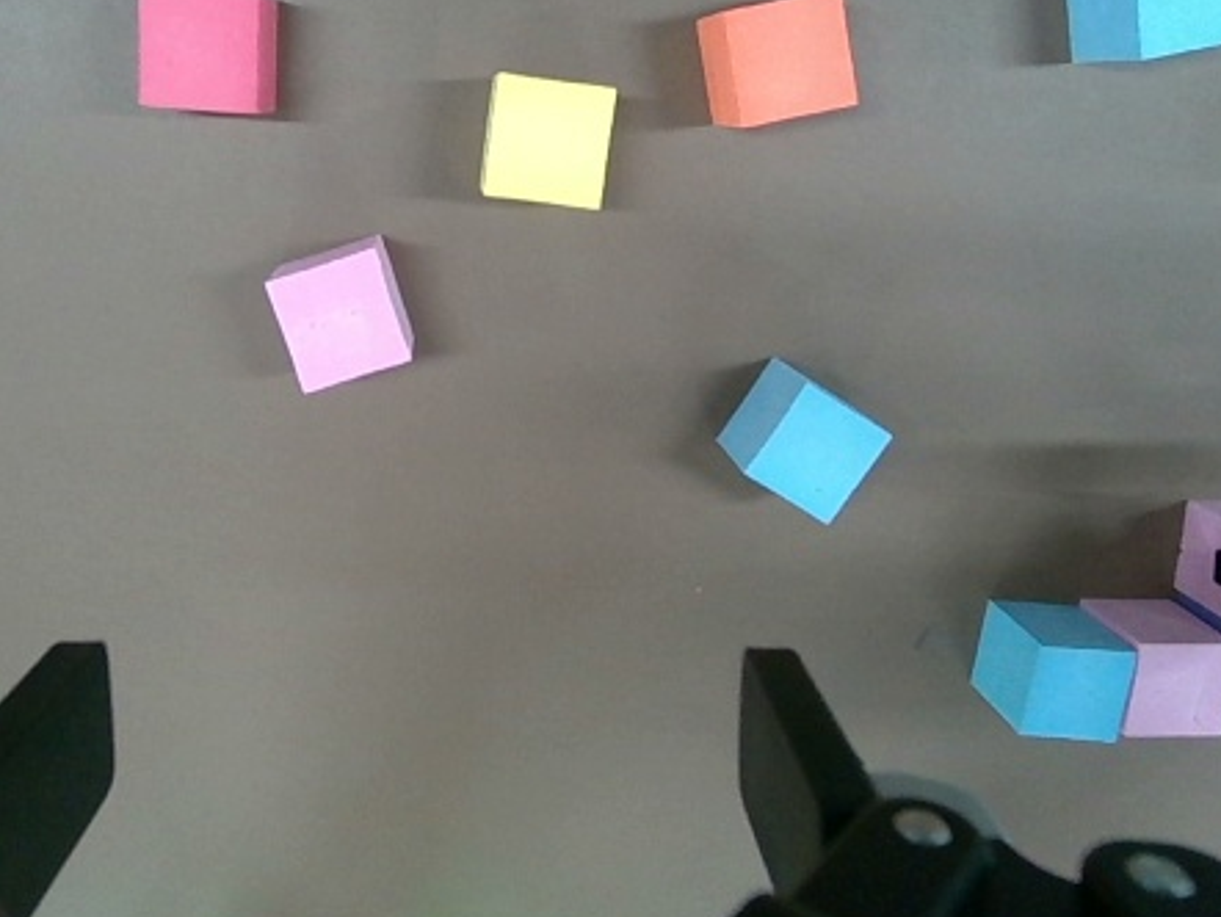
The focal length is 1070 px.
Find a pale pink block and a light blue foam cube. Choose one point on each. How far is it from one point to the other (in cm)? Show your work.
Pale pink block: at (1180, 700), depth ≈ 63.0 cm
Light blue foam cube: at (799, 443), depth ≈ 58.2 cm
Difference across the image ≈ 29.0 cm
Depth difference = 63.0 − 58.2 = 4.8 cm
Total distance = √(difference across the image² + depth difference²) = √(29.0² + 4.8²) = 29.4 cm
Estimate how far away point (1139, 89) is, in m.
0.619
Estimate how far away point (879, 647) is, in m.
0.678
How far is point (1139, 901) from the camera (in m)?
0.093
